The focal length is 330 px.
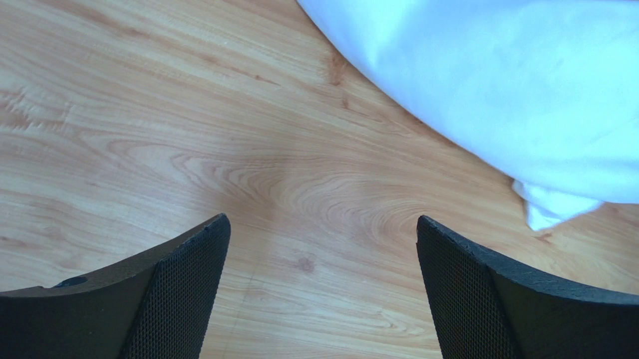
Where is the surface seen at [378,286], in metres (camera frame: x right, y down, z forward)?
(0.049, 0.094, 0.290)

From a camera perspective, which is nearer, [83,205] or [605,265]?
[83,205]

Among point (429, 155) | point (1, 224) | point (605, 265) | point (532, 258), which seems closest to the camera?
point (1, 224)

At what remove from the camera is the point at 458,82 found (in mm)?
245

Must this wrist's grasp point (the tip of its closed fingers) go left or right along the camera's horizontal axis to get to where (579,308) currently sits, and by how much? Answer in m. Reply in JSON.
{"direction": "right", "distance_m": 0.044}

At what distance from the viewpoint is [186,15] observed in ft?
0.802

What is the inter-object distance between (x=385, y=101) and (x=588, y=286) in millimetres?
237

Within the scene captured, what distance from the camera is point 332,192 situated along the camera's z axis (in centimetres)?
27.8

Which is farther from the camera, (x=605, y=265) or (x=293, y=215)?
(x=605, y=265)

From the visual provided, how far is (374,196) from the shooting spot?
28.9 centimetres

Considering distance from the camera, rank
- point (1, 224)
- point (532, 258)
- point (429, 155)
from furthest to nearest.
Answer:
point (532, 258)
point (429, 155)
point (1, 224)

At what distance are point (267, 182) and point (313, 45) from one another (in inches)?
4.80

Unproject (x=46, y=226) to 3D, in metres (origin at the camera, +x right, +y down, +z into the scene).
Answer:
(-0.191, 0.030, 0.220)

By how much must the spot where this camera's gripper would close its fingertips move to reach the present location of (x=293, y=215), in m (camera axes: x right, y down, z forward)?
(-0.025, 0.008, 0.119)

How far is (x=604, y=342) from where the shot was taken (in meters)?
0.052

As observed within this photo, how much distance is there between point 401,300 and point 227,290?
6.10 inches

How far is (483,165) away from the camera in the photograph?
0.322 meters

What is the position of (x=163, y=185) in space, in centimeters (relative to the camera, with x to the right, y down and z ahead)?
(-11.9, 0.2, 24.1)

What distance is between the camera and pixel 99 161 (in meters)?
0.229

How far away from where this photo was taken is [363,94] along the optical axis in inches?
11.23

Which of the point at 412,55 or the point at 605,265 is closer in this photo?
the point at 412,55

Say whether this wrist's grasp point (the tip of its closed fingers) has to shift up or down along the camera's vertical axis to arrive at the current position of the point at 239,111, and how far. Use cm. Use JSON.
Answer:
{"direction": "up", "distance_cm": 7.5}

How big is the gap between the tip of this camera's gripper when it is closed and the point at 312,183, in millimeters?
125

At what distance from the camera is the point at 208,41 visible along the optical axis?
24.9 cm

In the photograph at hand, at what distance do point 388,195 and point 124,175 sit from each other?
0.695 ft

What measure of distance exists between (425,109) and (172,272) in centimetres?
23.4

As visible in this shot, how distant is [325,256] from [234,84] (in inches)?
6.27
